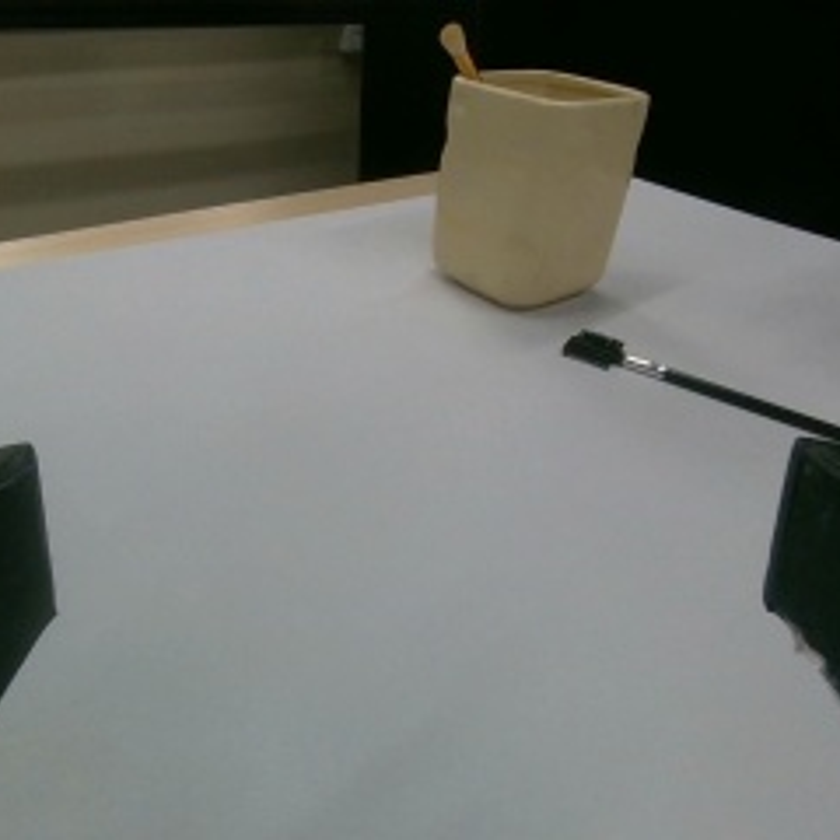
(1) How wide is the cream square cup, for grasping purposes? I need it in centimetres.
Solution: 10.0
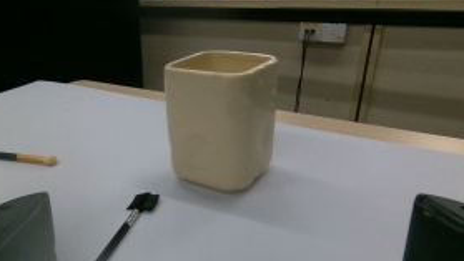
(2) How wide is the cup located at (218, 82), for grasping purposes? I need it in centimetres.
Solution: 9.4
